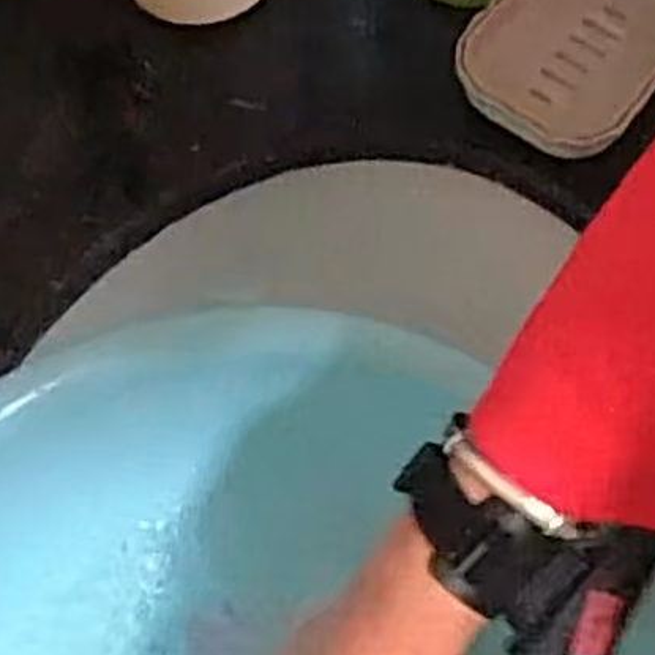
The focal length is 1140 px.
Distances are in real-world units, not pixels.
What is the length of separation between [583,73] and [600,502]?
0.224 metres

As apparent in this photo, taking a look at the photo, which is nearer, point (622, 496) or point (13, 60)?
point (622, 496)

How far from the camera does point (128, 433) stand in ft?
1.696

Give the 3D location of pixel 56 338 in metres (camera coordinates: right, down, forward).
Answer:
(-0.112, 0.004, 0.484)

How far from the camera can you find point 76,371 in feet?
1.573

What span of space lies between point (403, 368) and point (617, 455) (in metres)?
0.155

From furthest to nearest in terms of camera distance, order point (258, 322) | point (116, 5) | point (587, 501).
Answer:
point (116, 5) → point (258, 322) → point (587, 501)

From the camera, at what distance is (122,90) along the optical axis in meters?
0.536

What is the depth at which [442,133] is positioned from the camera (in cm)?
52.2

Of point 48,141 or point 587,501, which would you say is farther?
point 48,141

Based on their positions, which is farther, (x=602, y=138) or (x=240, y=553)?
(x=240, y=553)

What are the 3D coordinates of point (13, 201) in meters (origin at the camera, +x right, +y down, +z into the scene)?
(-0.142, -0.058, 0.523)

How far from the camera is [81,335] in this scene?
484 millimetres

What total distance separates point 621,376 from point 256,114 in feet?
0.811

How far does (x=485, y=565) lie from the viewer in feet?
1.217

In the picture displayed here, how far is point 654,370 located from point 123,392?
24.2cm

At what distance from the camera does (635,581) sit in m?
0.397

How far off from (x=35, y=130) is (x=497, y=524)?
296 millimetres

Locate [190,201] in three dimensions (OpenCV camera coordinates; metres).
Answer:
(-0.062, -0.057, 0.517)

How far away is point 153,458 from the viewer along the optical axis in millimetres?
536

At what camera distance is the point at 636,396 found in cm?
34.8

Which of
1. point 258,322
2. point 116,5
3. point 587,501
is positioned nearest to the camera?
point 587,501

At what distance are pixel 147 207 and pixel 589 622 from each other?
26.0 centimetres
